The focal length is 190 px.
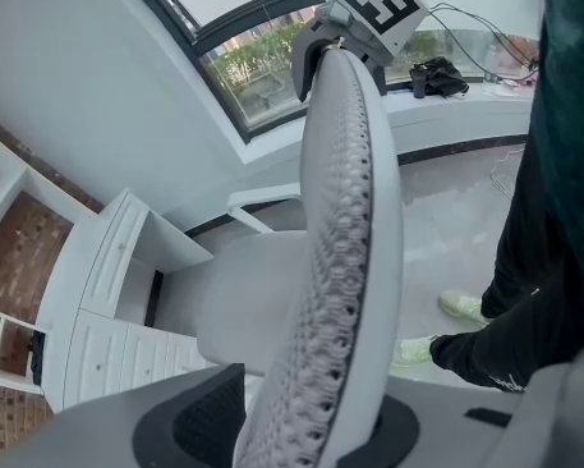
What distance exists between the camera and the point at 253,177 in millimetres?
1206

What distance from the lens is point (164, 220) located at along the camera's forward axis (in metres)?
0.964

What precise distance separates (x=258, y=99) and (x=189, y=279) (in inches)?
54.72

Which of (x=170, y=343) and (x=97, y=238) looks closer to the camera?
(x=97, y=238)

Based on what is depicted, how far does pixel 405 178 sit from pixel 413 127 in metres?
0.316

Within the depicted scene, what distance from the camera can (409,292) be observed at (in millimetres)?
827

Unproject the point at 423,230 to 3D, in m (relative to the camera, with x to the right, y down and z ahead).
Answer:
(0.710, -0.034, 0.960)

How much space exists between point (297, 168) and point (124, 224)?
100.1cm

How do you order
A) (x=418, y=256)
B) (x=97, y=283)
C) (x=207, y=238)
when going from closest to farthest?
(x=97, y=283) < (x=418, y=256) < (x=207, y=238)

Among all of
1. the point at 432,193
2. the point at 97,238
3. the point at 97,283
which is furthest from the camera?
the point at 432,193

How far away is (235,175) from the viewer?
46.50 inches

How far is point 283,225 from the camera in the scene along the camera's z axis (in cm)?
131.3

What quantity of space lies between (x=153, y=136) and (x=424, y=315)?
1.637m

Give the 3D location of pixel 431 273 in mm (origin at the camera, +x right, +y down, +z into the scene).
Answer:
(686, 169, 838)

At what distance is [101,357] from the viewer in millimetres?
401

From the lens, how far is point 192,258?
4.367 feet

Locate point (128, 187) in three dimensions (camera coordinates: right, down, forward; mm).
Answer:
(-1116, -366, 1064)

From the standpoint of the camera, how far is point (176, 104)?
778mm

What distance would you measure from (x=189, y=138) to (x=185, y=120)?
10.4 cm

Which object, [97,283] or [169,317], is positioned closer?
[97,283]

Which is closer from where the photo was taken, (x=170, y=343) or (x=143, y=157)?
(x=170, y=343)

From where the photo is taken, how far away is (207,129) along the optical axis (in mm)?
921

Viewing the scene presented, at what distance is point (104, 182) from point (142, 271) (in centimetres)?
74.9
